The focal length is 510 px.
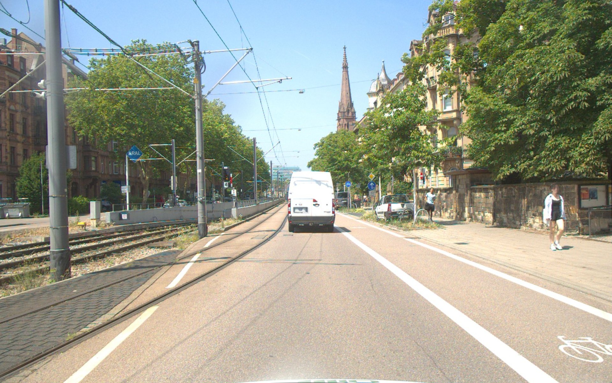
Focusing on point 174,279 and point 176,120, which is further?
point 176,120

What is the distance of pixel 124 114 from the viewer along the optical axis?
5878 cm

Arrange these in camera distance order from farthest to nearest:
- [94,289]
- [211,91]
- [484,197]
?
[484,197]
[211,91]
[94,289]

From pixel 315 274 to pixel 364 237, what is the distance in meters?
9.61

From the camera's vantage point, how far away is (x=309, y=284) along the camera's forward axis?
8.85 meters

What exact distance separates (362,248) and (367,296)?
7.66 metres

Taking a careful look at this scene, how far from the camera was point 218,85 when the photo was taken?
2076 cm

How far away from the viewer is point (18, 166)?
58504 millimetres

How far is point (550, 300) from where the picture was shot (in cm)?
764

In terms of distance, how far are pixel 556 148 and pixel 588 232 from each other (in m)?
2.92

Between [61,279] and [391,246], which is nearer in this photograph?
[61,279]

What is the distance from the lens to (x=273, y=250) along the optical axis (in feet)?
48.2

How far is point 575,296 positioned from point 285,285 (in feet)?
15.2

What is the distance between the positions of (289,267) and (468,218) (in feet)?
59.8

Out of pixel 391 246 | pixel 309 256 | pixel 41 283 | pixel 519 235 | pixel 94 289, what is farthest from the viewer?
pixel 519 235

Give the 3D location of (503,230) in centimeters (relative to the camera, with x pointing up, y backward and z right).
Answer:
(-165, -2111, 791)

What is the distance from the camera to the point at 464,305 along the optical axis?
731 cm

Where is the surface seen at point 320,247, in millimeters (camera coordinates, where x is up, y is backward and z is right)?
(-1700, -15441, 295)

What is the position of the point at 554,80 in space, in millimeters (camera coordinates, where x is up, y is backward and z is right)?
(3160, -15884, 7526)

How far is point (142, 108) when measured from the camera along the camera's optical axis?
5977 cm

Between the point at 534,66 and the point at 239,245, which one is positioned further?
the point at 534,66

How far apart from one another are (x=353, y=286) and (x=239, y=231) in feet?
50.7

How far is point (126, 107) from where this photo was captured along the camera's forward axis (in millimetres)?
57936
